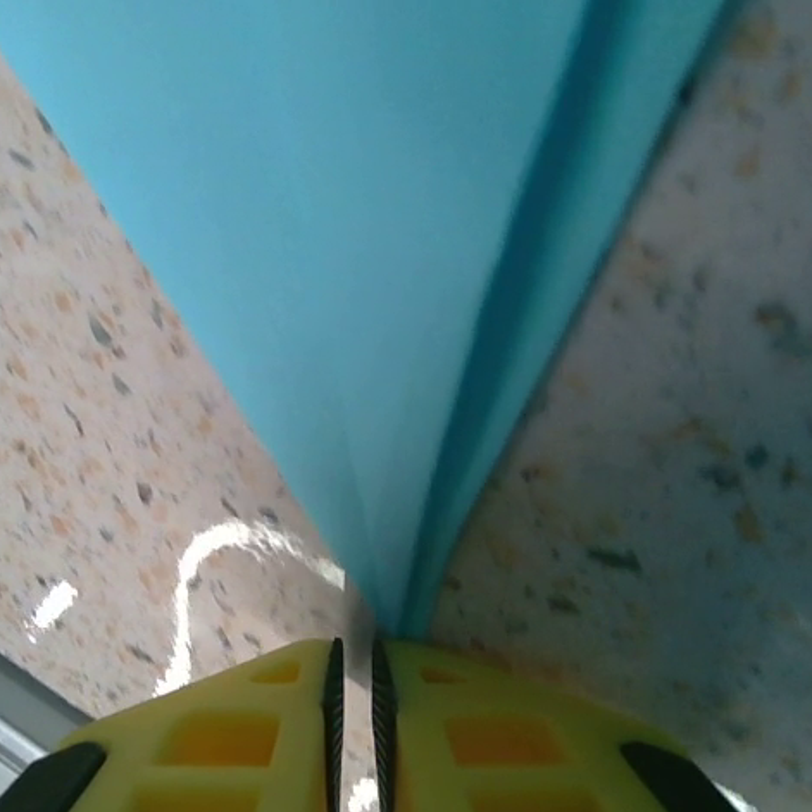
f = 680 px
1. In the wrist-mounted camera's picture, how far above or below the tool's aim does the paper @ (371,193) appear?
up by 63 millimetres
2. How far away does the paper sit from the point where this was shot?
around 63 millimetres
